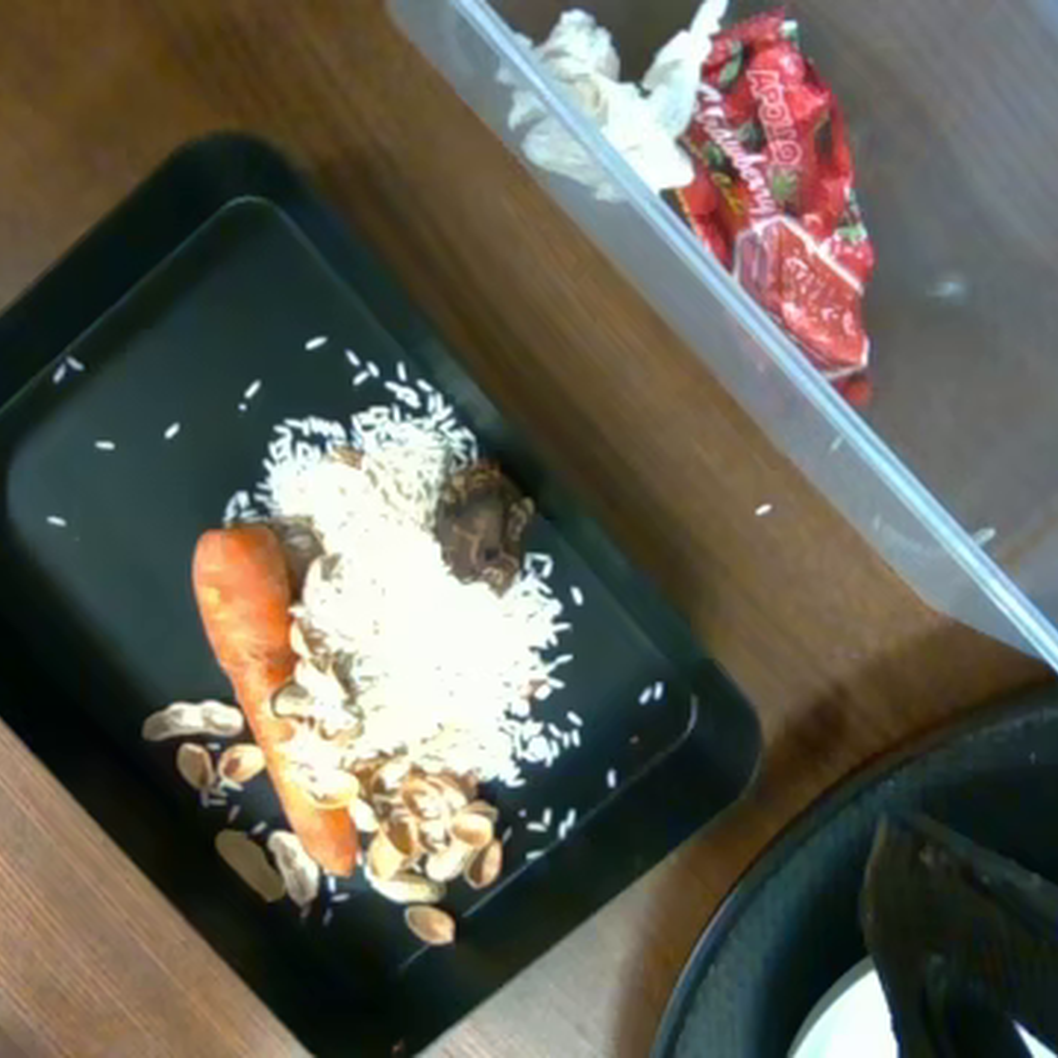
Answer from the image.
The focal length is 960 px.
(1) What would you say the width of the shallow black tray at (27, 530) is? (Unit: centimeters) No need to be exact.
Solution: 19 centimeters
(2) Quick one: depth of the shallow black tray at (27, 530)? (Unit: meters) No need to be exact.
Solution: 0.34 meters
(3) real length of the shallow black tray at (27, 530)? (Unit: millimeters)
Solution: 282 millimeters
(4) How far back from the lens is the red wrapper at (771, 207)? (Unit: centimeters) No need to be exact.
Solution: 32 centimeters
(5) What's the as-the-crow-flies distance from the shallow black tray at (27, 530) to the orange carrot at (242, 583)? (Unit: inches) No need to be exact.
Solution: 3 inches
